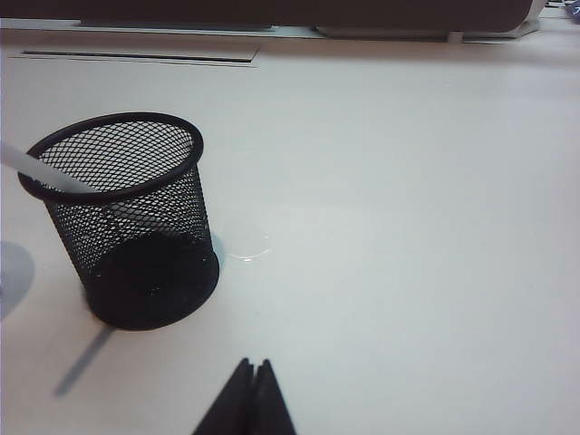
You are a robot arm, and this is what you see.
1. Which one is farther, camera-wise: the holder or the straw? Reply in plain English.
The holder, I'd say.
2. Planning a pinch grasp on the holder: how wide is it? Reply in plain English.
Something like 7.7 cm.
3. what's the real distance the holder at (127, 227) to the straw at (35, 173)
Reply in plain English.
It's about 5.0 cm.
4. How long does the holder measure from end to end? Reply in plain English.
About 13.0 cm.
